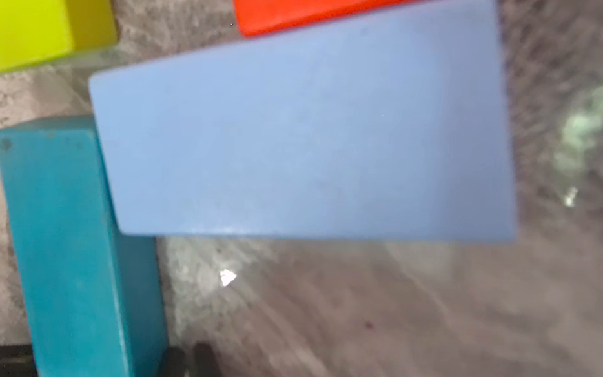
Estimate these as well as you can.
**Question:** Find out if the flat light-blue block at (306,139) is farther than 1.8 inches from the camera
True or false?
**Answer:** True.

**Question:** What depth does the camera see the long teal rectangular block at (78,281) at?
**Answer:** 3.3 inches.

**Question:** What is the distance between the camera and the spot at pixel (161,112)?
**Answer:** 2.6 inches.

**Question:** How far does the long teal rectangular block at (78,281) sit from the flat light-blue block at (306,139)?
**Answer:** 2.2 inches.

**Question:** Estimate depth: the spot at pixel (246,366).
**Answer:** 3.9 inches.

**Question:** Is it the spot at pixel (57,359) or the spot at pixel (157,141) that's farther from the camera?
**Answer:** The spot at pixel (57,359).

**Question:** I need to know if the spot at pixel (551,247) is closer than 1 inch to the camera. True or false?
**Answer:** False.

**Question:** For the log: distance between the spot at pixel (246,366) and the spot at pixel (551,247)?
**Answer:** 2.3 inches.

